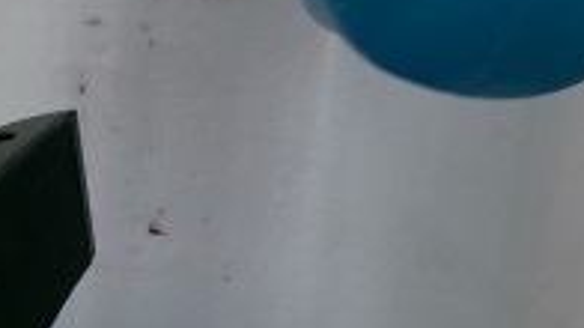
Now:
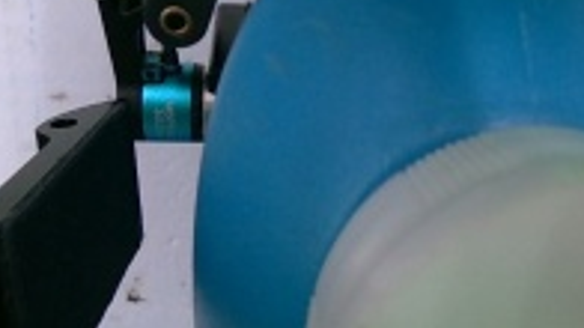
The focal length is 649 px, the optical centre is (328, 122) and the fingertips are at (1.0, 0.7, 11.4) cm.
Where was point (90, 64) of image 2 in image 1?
out of view
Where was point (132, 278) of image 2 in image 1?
[155, 210]
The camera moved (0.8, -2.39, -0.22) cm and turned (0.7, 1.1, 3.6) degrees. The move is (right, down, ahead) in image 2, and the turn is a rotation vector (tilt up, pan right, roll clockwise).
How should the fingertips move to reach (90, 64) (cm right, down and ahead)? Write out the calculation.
In image 1: out of view, so can't triangulate
Depth by eye ≈ 30.0 cm
Right of the camera = (x - centre x) × depth / focal length = (90 - 328) × 30.0 / 649 = -11.0 cm
Down from the camera = (y - centre y) × depth / focal length = (64 - 122) × 30.0 / 649 = -2.7 cm
From the fingertips = (right, down, depth) - fingertips = (-11.0, -2.7, 30.0) - (1.0, 0.7, 11.4) = (-12.0, -3.4, 18.6) cm
Between the fingers? no
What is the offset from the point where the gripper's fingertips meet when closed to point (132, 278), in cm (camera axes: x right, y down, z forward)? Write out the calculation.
In image 1: (155, 210)
Lens distortion: small
With the camera's turn undone = (155, 210) rotated by (-0.7, -1.1, -3.6) degrees = (147, 230)
Disparity in y = 230 - 278 = -48 px
Pixels from centre = 230 - 122 = 108 px
Depth = (focal length × move down - pixels from centre × move ahead) / disparity = (649 × (-2.39) - 108 × (-0.22)) / (-48) = (-1551.11 - (-23.76)) / (-48) = -1527.35 / (-48) = 31.8 cm
Right of the camera = (x - centre x) × depth / focal length = (132 - 328) × 31.8 / 649 = -9.6 cm
Down from the camera = (y - centre y) × depth / focal length = (278 - 122) × 31.8 / 649 = 7.6 cm
From the fingertips = (right, down, depth) - fingertips = (-9.6, 7.6, 31.8) - (1.0, 0.7, 11.4) = (-10.6, 6.9, 20.4) cm
Between the fingers? no
